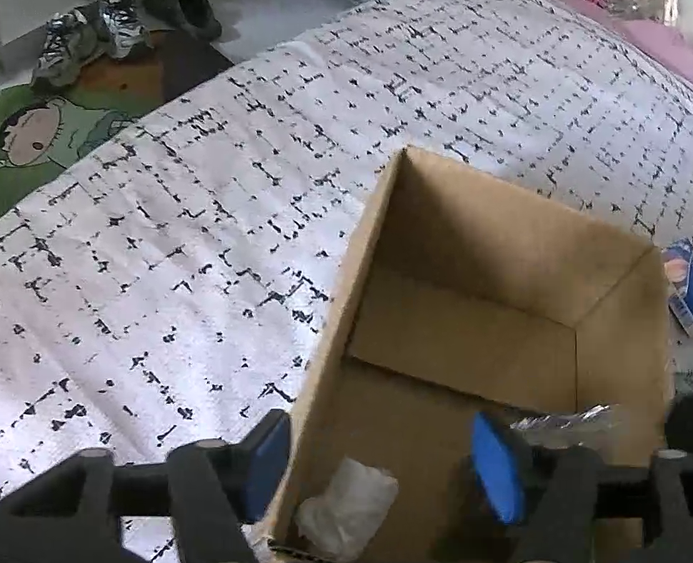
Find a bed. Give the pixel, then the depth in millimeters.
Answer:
(176, 218), 320 millimeters

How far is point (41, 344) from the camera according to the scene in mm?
255

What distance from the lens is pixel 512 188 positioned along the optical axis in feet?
0.85

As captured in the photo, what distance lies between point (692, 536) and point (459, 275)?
0.26 metres

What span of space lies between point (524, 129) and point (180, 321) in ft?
1.12

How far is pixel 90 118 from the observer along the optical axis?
3.184 feet

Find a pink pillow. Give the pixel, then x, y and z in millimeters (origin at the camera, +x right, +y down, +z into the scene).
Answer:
(669, 39), at (516, -399, 680)

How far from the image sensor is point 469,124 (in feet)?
1.45

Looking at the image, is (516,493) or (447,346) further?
(447,346)

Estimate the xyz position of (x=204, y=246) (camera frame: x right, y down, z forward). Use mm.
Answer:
(-87, -22, 316)

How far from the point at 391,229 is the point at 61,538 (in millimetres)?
260

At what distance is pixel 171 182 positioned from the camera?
331 millimetres

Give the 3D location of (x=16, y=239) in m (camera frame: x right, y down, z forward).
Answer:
(-0.202, -0.026, 0.278)

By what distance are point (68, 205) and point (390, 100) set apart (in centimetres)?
27.1

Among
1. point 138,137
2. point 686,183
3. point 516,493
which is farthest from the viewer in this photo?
point 686,183

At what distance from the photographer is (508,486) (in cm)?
9.5

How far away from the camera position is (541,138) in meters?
0.45

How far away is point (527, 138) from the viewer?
0.45 m

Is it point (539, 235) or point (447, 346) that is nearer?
point (539, 235)
